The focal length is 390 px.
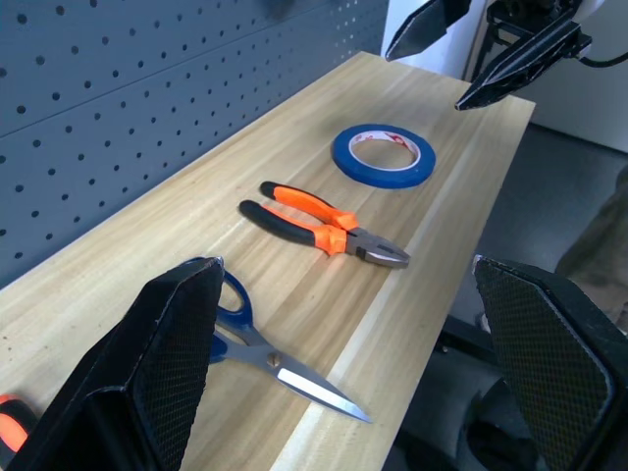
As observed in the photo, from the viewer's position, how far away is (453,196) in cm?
38.1

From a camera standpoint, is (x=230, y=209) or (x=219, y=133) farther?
(x=219, y=133)

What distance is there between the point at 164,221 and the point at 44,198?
0.090 metres

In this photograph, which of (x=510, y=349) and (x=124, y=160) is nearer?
(x=510, y=349)

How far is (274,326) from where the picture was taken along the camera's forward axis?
0.883 ft

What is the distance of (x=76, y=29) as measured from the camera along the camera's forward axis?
0.257 metres

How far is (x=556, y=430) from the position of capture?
68 mm

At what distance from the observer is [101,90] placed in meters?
0.294

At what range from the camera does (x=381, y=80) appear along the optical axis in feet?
1.847

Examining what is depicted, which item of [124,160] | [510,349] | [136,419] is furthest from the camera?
[124,160]

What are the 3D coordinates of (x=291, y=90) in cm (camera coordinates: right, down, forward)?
(-3.0, -19.9, 52.2)

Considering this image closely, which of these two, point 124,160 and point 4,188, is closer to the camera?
point 4,188

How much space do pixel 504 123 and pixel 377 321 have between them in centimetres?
37.0

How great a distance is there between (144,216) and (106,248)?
4.4 centimetres

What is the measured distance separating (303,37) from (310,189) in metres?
0.245

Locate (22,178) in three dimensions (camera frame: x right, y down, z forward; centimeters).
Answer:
(-21.1, -4.3, 27.6)

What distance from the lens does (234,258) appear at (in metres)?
0.311

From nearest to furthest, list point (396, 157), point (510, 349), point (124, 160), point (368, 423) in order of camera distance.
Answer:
point (510, 349)
point (368, 423)
point (124, 160)
point (396, 157)

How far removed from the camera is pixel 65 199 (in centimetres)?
31.6

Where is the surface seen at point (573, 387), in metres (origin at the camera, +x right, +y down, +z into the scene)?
(0.044, 0.025, 0.064)

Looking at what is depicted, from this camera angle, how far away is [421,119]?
0.491 m

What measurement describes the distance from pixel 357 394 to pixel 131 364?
0.202 m

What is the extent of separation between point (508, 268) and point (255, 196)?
0.299 metres
